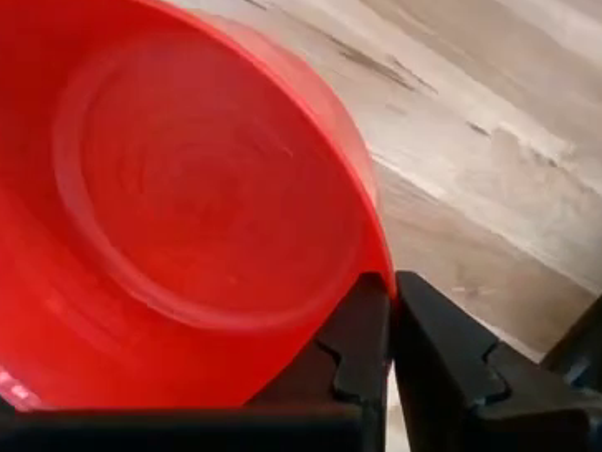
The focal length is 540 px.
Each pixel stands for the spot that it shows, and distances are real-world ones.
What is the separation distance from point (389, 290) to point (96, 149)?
0.319 ft

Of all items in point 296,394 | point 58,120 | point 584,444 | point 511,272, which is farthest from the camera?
point 511,272

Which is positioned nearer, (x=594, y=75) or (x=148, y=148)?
(x=148, y=148)

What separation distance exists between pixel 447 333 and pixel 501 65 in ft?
0.639

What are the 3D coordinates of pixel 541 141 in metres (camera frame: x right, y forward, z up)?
(0.115, 0.248, 0.040)

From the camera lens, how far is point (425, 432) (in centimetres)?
7.8

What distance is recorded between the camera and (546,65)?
0.764ft

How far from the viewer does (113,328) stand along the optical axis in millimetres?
166

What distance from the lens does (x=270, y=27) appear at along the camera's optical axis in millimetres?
237

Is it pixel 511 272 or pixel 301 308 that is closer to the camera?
pixel 301 308

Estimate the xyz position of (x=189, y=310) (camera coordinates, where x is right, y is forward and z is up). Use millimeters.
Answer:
(-33, 167, -25)

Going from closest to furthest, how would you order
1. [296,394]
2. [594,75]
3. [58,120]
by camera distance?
[296,394], [58,120], [594,75]

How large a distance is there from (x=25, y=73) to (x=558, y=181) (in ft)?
0.754

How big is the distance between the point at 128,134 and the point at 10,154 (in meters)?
0.030

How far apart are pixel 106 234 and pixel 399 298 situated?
104 millimetres

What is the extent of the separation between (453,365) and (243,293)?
0.101 m

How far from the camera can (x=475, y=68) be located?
0.236 m

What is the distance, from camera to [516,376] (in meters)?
0.063

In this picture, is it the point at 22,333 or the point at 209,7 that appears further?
the point at 209,7

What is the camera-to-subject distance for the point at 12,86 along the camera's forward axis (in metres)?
0.132

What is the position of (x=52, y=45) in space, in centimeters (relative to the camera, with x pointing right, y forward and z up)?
(-5.7, 12.6, 4.2)

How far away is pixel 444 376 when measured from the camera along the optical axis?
0.067 metres

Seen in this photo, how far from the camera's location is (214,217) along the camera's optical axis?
0.155 m
